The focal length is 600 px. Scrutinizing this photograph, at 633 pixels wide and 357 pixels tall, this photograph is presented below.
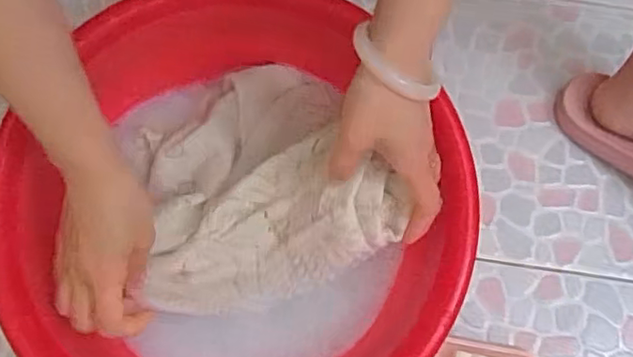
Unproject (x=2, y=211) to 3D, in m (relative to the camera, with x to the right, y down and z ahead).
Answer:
(-0.239, 0.025, 0.454)

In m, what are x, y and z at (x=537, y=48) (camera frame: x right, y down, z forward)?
(0.236, -0.139, 0.638)

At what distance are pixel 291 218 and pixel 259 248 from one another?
3.7 cm

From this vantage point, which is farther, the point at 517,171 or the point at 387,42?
the point at 517,171

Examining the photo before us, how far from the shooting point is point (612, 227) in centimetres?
59.3

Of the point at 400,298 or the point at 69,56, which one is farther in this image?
the point at 400,298

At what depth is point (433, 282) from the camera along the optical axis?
45.5 cm

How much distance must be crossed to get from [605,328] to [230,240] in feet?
1.21

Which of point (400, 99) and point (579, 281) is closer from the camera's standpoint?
point (400, 99)

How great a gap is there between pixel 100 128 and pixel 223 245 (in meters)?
0.14

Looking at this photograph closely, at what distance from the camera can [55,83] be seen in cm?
38.1

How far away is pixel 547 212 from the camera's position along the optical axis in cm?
59.6

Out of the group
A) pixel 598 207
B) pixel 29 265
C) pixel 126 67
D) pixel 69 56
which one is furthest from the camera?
pixel 598 207

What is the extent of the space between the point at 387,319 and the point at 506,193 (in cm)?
19.6

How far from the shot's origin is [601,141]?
589 mm

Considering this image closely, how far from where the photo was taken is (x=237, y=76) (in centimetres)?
55.9

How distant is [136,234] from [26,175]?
0.11 meters

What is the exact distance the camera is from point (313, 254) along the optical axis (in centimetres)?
49.3

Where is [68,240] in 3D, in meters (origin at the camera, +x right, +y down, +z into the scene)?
(-0.182, 0.045, 0.437)

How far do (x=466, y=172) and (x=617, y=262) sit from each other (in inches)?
9.08

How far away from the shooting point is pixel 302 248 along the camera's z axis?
0.50 metres

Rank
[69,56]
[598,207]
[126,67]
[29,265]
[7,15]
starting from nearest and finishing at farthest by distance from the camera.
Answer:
[7,15] < [69,56] < [29,265] < [126,67] < [598,207]

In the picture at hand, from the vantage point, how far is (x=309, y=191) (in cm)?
48.9
